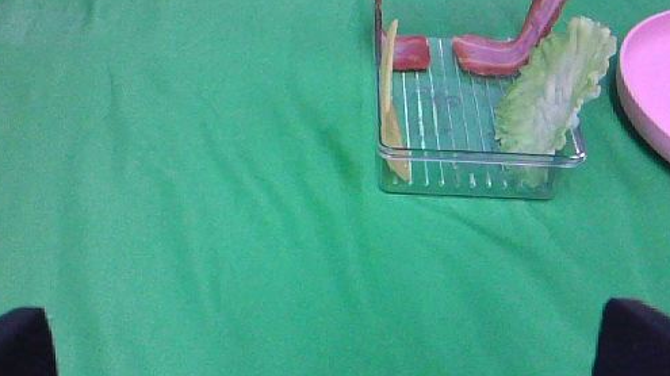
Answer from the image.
<question>In the direction the gripper is pointing, how far off is the lettuce seen at (539, 106)? [inches] No need to be exact.</question>
<answer>14</answer>
<question>Sideways, where's the lettuce seen at (539, 106) compared to the fingertips? [inches] No need to be exact.</question>
<answer>right 6</answer>
